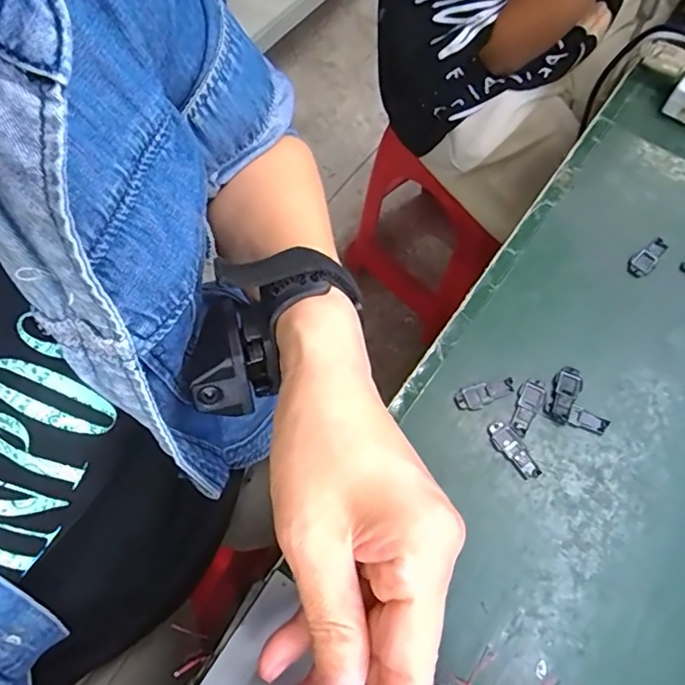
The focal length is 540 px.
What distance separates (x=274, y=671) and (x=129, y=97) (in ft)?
0.728

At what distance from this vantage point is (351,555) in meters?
0.190

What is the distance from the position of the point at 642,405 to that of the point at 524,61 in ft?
1.580

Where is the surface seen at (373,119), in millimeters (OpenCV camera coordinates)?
(83, -588, 1413)

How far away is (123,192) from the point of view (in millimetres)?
202

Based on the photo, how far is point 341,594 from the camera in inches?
7.32

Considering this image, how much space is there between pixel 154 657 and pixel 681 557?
0.406 metres

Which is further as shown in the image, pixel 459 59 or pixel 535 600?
pixel 459 59

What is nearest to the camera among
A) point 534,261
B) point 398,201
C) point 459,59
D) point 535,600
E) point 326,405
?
point 326,405

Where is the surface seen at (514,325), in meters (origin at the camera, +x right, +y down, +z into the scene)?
(0.121, -0.012, 0.379)

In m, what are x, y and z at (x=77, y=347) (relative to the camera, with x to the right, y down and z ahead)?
(-0.095, 0.002, 0.192)

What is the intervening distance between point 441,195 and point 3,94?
74.2cm

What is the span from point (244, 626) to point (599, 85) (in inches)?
23.07

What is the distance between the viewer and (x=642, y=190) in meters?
0.428

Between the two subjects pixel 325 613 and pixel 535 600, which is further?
pixel 535 600

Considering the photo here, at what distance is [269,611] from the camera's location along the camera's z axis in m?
0.238

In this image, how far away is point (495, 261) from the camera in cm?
39.8

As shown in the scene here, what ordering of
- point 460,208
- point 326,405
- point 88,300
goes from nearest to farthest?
point 88,300
point 326,405
point 460,208

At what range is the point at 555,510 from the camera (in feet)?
1.070

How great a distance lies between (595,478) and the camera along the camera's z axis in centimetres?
33.4

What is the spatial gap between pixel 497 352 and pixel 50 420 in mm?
273

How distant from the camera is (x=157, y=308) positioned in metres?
0.219
